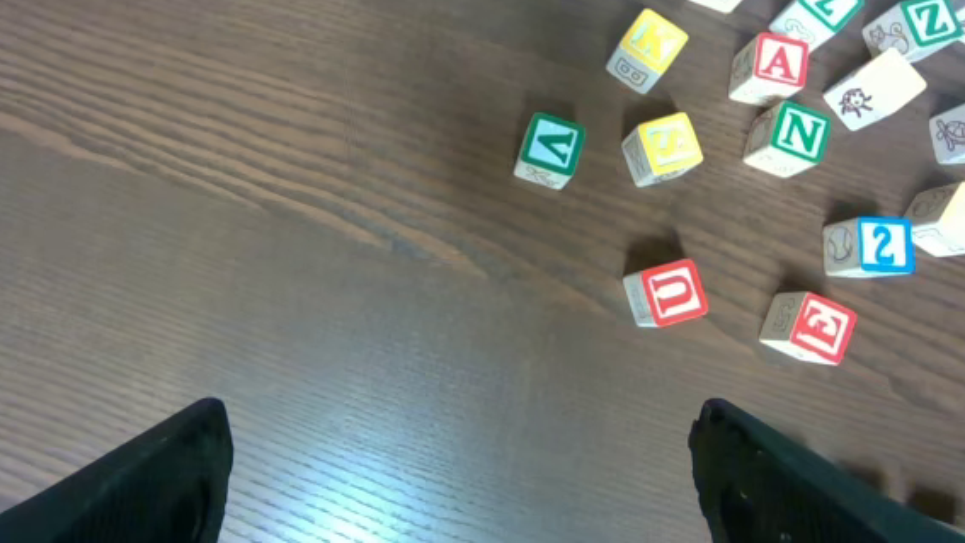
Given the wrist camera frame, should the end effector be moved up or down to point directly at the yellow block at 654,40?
Looks like up.
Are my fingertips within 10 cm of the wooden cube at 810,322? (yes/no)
no
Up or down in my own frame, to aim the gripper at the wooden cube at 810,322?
Move down.
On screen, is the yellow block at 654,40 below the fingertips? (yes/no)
No.
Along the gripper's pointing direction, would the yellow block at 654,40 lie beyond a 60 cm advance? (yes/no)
no
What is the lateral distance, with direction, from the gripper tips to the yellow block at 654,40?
About 11.1 cm right, I think.
